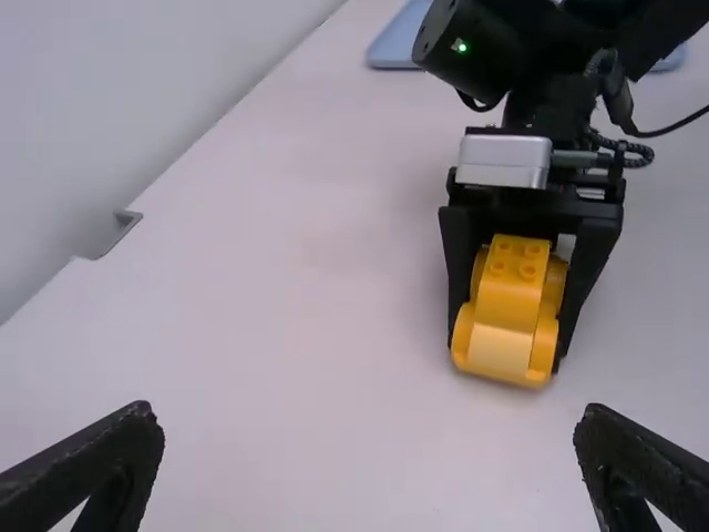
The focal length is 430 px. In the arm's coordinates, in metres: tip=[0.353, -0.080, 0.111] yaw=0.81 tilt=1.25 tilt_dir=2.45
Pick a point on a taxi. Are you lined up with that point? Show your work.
Taxi: pixel (510, 299)
Spot straight below the gripper: below the image
Gap right in the image ~ 0.060 m
Gap up in the image ~ 0.111 m
Image right, in the arm's axes = (cos(yaw), sin(yaw)) = (cos(0.81), sin(0.81)) = (0.689, 0.724)
Image up, in the arm's axes = (-sin(yaw), cos(yaw)) = (-0.724, 0.689)
Move = gap right * image right + gap up * image up = 0.060 * (0.689, 0.724) + 0.111 * (-0.724, 0.689) = (-0.039, 0.120) m
Goal = tip + move = (0.353, -0.080) + (-0.039, 0.120) = (0.314, 0.040) m
Distance to move = sqrt((-0.039)**2 + 0.120**2) = 0.126 m
Lined up (within 0.02 m)? 0.126 >= 0.02, so no
